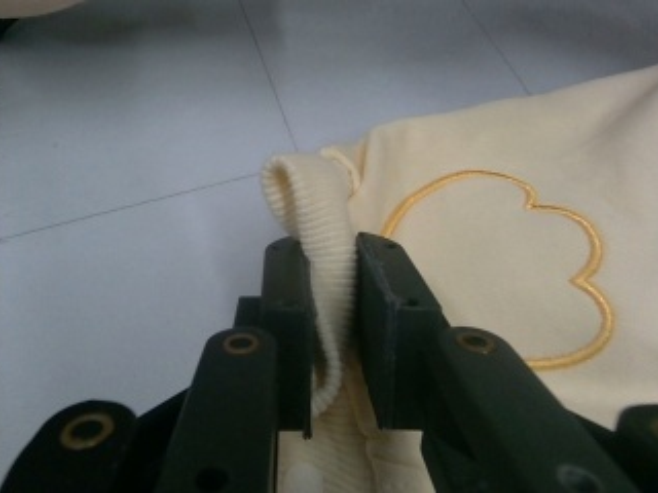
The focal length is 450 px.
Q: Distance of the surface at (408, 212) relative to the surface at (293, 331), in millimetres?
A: The distance is about 56 mm.
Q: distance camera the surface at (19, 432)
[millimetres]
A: The depth is 115 mm.
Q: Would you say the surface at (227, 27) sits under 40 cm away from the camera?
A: Yes
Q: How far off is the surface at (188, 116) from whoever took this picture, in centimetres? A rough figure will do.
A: I'd estimate 17 cm.
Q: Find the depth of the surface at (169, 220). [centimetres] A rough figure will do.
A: The surface at (169, 220) sits about 15 cm away.
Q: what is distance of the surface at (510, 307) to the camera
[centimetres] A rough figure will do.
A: It's roughly 10 cm from the lens.
